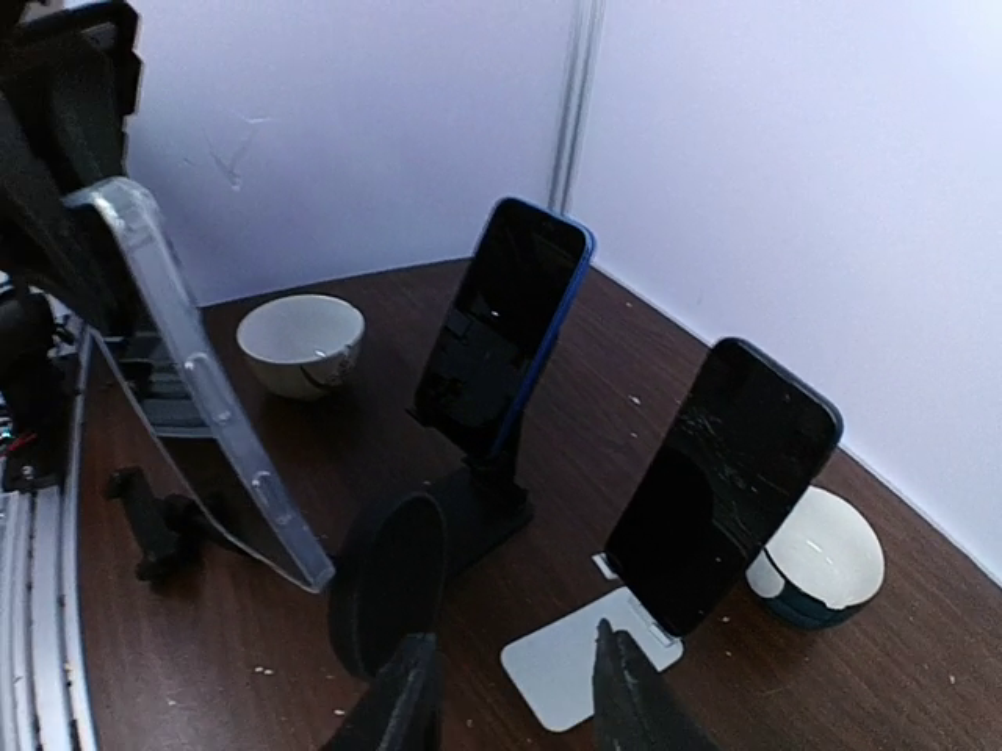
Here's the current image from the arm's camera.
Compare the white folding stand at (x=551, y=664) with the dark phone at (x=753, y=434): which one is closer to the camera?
I'd say the dark phone.

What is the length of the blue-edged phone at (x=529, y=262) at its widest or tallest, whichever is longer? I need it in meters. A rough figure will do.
close to 0.14 m

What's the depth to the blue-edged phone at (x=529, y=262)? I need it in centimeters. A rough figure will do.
28 cm from the camera.

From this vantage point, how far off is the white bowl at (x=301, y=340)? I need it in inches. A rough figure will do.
Close to 19 in.

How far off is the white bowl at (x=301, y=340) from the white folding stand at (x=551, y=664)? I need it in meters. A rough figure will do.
Looks like 0.37 m.

